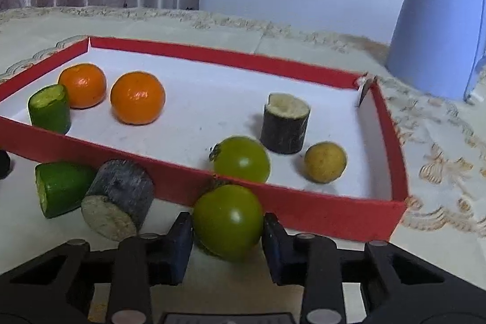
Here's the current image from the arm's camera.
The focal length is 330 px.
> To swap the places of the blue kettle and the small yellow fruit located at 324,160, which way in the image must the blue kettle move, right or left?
Left.
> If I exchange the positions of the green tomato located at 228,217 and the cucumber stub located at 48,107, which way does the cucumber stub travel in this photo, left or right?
Right.
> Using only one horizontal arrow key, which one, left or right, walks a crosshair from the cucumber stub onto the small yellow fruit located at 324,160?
Right.
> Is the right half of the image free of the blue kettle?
No.
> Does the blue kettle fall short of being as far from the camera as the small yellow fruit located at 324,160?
No.
